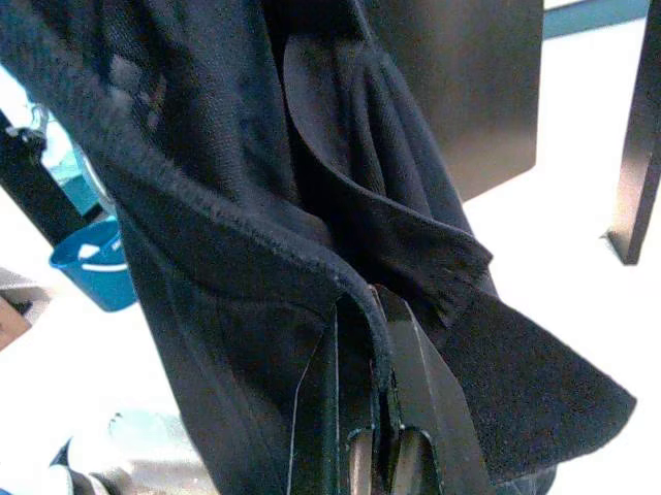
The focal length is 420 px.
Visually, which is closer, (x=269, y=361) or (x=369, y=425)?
(x=369, y=425)

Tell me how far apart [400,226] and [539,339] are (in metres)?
0.05

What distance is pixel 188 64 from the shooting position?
0.10m

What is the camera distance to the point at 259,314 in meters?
0.11

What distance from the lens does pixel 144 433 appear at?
0.32 meters

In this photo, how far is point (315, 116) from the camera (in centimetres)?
13.2

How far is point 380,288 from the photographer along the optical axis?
0.09 m

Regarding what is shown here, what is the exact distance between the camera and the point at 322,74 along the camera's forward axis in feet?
0.45

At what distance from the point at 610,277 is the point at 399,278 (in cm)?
91.6

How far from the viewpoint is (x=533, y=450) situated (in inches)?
3.84

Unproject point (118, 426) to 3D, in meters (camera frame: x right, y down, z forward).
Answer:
(-0.166, 0.144, 0.329)

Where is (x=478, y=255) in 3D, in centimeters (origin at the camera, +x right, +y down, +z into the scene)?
(4.0, 0.3, 11.3)

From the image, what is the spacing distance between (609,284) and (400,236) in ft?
2.99

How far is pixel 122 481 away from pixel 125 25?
12.82 inches

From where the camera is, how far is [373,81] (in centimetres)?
13.7

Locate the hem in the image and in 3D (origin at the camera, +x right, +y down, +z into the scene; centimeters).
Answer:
(353, 283), at (0.4, 0.8, 7.9)

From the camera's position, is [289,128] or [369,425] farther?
[289,128]
